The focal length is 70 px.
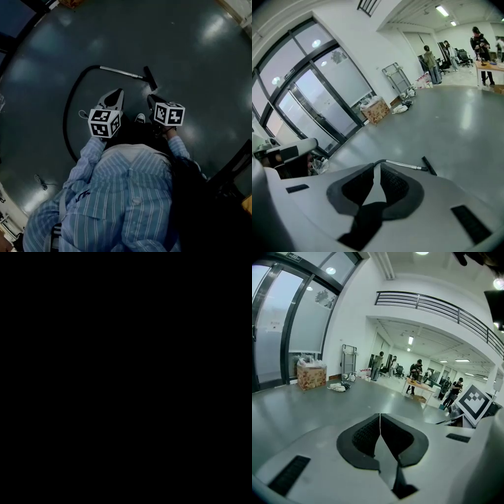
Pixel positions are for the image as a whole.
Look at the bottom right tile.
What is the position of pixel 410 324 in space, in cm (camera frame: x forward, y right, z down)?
(231.7, 121.0, -204.0)

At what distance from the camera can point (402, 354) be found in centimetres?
539.0

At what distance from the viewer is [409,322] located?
6.223 ft

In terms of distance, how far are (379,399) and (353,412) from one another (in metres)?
0.79

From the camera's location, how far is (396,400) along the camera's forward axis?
1.98 m

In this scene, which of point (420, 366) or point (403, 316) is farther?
point (420, 366)

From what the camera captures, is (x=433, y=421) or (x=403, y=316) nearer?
(x=433, y=421)

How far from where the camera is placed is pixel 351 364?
2.41m

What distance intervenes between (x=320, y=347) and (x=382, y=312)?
2.16 metres

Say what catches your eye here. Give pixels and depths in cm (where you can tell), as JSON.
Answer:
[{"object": "table", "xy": [421, 386], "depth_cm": 232.9}, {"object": "glass doors", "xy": [269, 326]}, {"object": "cardboard box", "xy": [310, 375], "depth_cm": 123.1}]

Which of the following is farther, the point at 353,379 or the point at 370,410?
the point at 353,379

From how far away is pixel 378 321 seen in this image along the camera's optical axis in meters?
2.85

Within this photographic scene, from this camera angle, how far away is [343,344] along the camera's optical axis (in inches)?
74.82

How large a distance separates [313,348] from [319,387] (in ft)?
3.25

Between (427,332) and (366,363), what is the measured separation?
3000mm

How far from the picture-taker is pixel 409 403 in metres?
1.98

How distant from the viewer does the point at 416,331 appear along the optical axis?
2.71m

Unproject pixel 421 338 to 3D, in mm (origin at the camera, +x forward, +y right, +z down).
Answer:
(3137, 2192, -1984)
